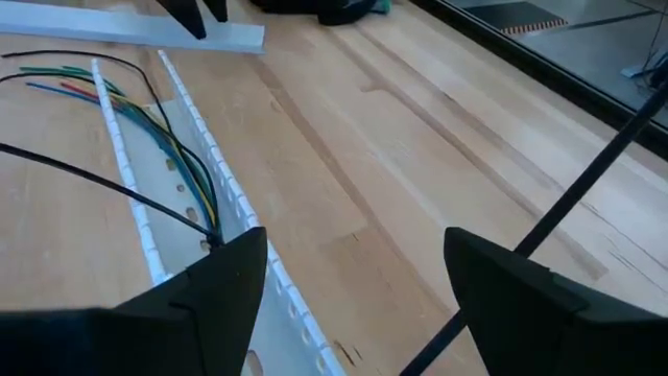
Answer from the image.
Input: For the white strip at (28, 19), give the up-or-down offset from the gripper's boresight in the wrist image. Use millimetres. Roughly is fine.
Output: Up: 96mm.
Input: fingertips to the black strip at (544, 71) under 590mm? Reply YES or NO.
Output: YES.
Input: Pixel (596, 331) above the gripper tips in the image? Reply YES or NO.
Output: NO.
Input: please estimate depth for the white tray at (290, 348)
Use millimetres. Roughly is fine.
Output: 172mm.
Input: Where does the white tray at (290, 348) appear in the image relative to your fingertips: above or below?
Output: Below.
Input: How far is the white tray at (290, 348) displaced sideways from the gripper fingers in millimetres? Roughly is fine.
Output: Left: 33mm.
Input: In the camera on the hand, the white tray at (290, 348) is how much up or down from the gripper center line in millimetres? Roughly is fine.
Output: Down: 81mm.
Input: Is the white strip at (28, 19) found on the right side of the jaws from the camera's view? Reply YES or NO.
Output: NO.
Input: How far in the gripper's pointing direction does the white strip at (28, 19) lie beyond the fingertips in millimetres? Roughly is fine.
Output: 280mm.
